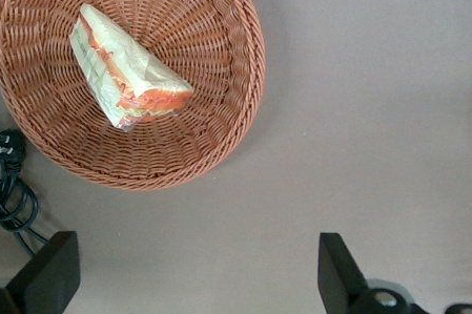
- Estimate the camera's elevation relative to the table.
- It's 0.473 metres up.
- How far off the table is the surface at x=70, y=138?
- It's 0.034 metres up.
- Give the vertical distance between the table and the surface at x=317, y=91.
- Its height is 0.000 metres.
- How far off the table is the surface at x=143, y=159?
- It's 0.029 metres up.
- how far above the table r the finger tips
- I'd estimate 0.334 metres.
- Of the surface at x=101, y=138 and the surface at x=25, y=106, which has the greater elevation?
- It's the surface at x=25, y=106.
